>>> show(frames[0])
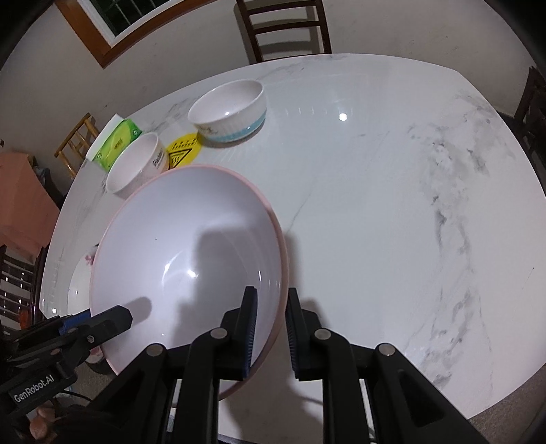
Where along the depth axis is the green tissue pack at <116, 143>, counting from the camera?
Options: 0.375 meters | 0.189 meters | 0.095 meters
0.375 meters
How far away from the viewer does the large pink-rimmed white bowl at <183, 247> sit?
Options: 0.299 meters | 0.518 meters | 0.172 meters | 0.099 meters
0.172 meters
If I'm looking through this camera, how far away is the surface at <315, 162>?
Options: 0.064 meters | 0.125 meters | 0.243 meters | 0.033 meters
0.243 meters
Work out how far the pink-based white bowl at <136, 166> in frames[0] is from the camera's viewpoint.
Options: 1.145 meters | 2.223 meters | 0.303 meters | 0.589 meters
0.303 meters
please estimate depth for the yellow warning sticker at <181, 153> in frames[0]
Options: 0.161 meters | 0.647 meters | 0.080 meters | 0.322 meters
0.322 meters
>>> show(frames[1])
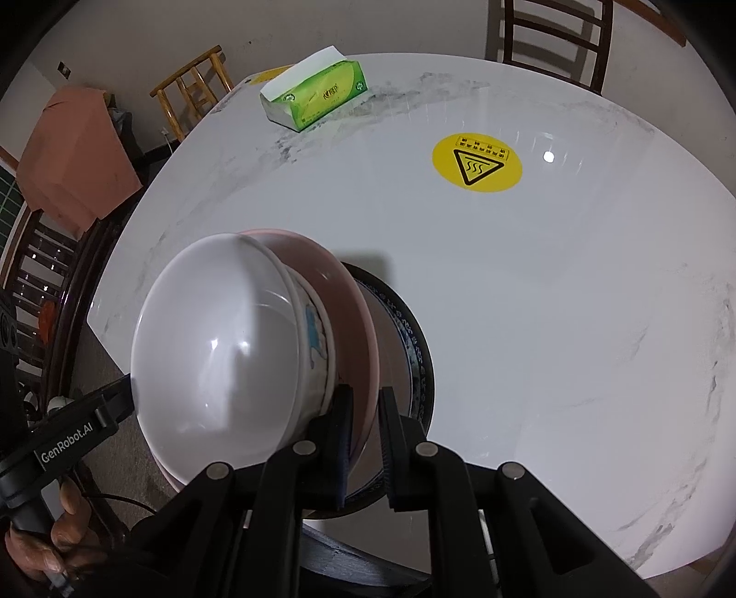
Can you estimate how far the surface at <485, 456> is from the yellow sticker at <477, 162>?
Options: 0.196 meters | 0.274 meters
0.274 meters
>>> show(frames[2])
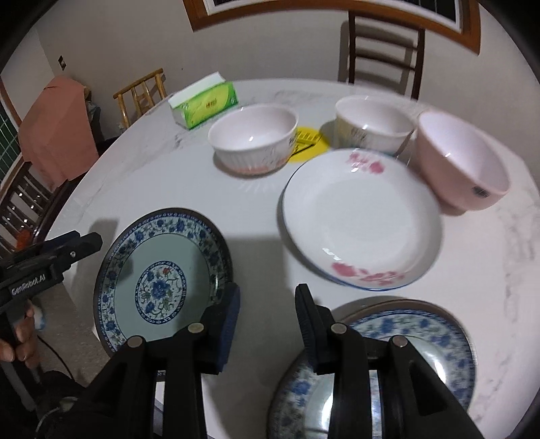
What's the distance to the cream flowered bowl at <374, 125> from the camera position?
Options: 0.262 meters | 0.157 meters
0.262 meters
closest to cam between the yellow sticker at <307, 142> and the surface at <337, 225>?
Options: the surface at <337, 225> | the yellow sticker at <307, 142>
the surface at <337, 225>
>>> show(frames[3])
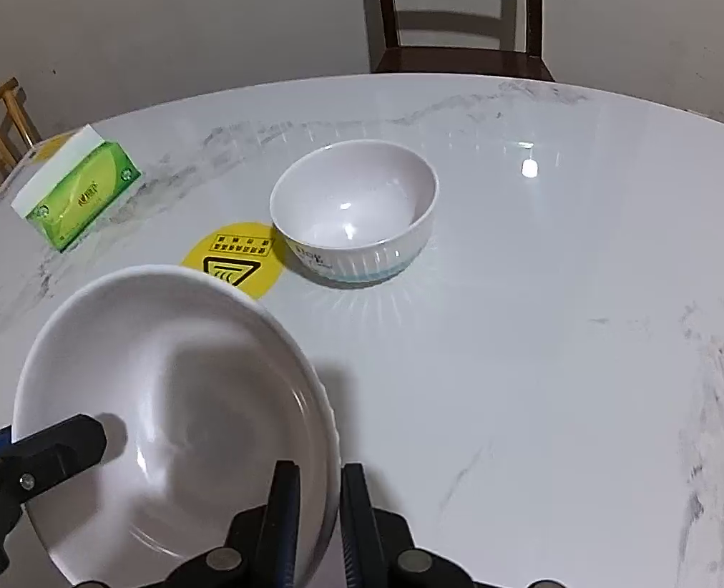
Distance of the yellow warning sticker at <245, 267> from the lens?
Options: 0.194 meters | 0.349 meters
0.349 meters
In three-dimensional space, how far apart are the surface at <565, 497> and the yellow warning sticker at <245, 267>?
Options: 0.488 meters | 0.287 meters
0.287 meters
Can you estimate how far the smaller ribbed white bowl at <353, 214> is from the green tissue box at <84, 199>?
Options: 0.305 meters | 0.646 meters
0.305 meters
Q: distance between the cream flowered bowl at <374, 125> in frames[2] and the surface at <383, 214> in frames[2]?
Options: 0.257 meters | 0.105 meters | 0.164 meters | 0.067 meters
0.164 meters
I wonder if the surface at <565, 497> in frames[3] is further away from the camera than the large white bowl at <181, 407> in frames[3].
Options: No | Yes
Yes
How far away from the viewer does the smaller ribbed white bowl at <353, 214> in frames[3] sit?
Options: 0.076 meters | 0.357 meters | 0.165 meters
0.357 meters
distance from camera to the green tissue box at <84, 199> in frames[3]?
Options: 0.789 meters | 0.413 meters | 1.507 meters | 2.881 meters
0.413 meters
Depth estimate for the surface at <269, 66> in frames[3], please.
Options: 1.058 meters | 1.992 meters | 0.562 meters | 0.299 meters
1.058 meters
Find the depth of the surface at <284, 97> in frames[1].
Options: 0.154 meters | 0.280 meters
0.280 meters
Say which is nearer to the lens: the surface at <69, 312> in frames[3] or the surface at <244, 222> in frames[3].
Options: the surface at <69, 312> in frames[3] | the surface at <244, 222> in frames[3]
the surface at <69, 312> in frames[3]
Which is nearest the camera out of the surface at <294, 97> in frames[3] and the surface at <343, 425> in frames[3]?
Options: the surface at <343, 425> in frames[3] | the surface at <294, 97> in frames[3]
the surface at <343, 425> in frames[3]
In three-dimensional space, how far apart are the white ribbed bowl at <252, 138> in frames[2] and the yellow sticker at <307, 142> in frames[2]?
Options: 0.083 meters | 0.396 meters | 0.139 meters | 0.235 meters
0.083 meters
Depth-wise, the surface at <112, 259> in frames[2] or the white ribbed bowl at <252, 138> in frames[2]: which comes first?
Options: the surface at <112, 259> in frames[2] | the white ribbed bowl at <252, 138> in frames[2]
the surface at <112, 259> in frames[2]
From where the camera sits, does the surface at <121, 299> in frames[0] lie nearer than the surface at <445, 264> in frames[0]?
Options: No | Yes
Yes
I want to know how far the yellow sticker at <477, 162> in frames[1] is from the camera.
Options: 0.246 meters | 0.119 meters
0.246 meters
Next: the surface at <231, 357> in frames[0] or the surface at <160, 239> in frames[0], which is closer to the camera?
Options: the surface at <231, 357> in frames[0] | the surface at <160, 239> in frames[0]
the surface at <231, 357> in frames[0]
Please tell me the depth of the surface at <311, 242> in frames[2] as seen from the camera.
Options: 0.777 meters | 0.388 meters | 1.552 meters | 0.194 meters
0.194 meters
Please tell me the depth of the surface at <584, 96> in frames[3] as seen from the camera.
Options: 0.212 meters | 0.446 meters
0.446 meters
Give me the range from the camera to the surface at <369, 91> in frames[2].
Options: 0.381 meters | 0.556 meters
0.381 meters
